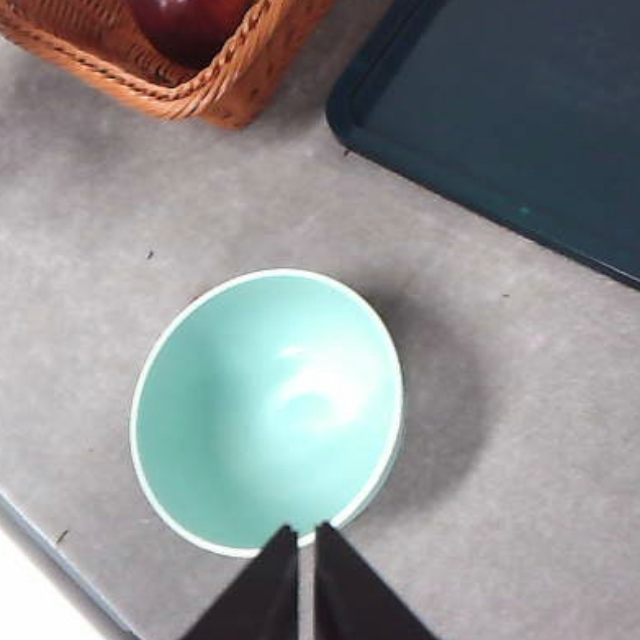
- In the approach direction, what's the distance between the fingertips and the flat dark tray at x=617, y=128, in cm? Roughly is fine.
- ~25 centimetres
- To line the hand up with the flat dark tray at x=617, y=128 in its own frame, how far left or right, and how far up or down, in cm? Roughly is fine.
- right by 14 centimetres and up by 5 centimetres
